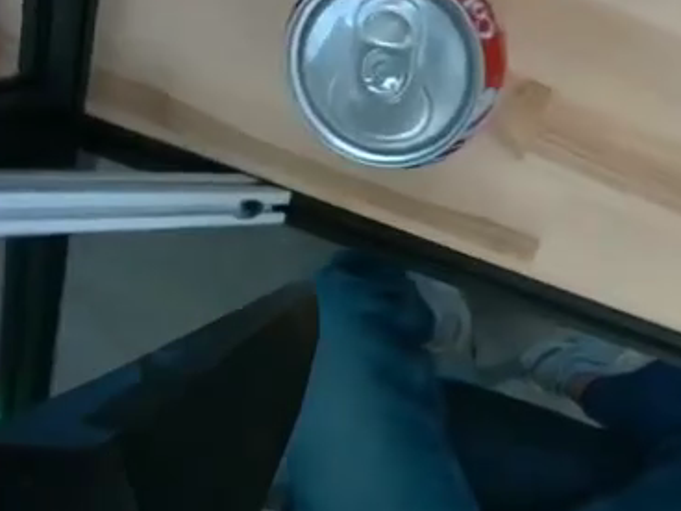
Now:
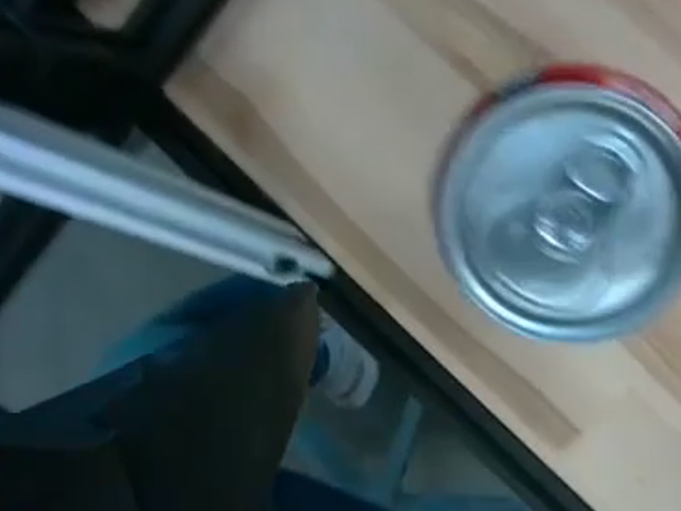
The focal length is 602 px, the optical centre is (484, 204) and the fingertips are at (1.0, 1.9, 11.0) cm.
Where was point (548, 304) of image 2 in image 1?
[406, 137]
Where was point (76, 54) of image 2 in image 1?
out of view
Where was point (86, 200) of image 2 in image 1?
[66, 219]
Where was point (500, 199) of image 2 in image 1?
[332, 78]
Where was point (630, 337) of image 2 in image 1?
[537, 145]
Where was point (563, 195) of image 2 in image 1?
[371, 55]
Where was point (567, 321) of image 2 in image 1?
[426, 142]
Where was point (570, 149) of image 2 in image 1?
[359, 19]
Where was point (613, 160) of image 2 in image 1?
[391, 14]
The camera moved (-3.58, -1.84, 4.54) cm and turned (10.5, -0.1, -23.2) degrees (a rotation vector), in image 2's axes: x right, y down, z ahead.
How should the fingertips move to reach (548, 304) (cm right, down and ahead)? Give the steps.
In image 1: (406, 137)
Lens distortion: small
Without the rotation = (406, 137) rotated by (-10.5, 0.1, 23.2) degrees = (418, 220)
Parallax in x = 418 - 548 = -130 px
Pixels from centre = 418 - 484 = -66 px
Depth = (focal length × move right - pixels from centre × move ahead) / parallax = (602 × (-3.58) - (-66) × 4.54) / (-130) = (-2155.16 - (-299.64)) / (-130) = -1855.52 / (-130) = 14.3 cm
Right of the camera = (x - centre x) × depth / focal length = (548 - 484) × 14.3 / 602 = 1.5 cm
Down from the camera = (y - centre y) × depth / focal length = (304 - 204) × 14.3 / 602 = 2.4 cm
From the fingertips = (right, down, depth) - fingertips = (1.5, 2.4, 14.3) - (1.0, 1.9, 11.0) = (0.5, 0.5, 3.3) cm
Between the fingers? no
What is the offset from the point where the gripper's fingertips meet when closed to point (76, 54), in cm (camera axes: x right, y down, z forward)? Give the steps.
In image 1: out of view, so can't triangulate
Estimated depth ≈ 23.9 cm
Right of the camera ≈ -16.4 cm
Down from the camera ≈ -6.0 cm
From the fingertips = (right, down, depth) - fingertips = (-16.4, -6.0, 23.9) - (1.0, 1.9, 11.0) = (-17.4, -7.9, 12.9) cm
Between the fingers? no
